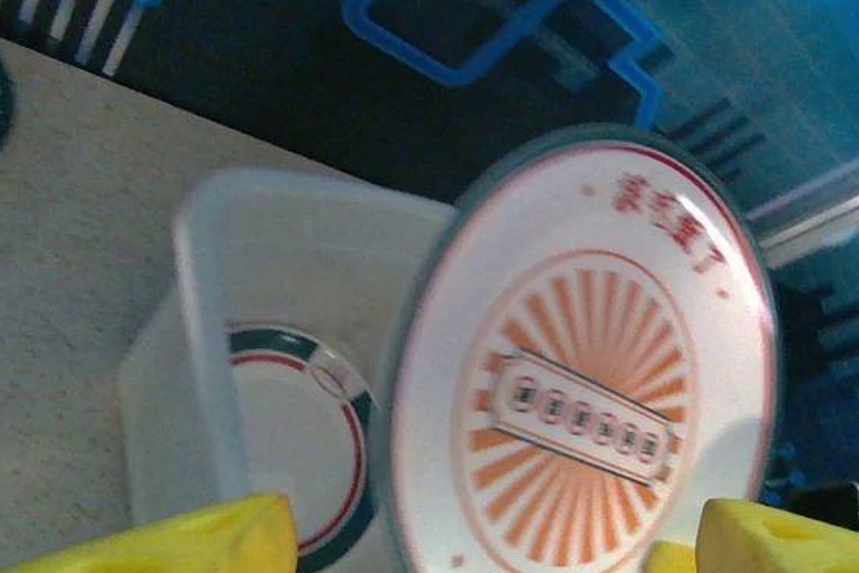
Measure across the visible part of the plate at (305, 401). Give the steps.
Physical span ~ 17.2 cm
Edge pixels: (293, 331), (332, 565)
Span in pixels = sqrt((332 - 293)**2 + (565 - 331)**2) = 237 px
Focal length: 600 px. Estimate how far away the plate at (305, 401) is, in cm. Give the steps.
Depth = focal length * physical span / span in pixels = 600 * 17.2 / 237 = 43.5 cm
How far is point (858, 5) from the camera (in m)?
0.51
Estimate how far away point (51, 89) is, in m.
0.42
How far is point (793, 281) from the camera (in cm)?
83.7
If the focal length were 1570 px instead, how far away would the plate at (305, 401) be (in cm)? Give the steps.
Depth = focal length * physical span / span in pixels = 1570 * 17.2 / 237 = 113.9 cm
